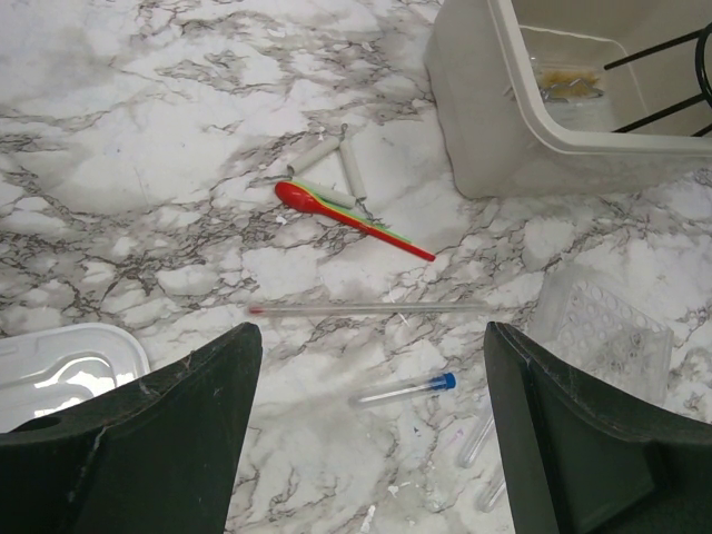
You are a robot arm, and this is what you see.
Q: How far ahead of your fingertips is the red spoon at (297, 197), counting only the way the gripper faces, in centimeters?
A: 21.0cm
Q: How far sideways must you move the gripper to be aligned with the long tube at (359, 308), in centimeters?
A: left by 2.2cm
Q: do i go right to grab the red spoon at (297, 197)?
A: no
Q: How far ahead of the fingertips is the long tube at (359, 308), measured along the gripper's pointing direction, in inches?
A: 5.6in
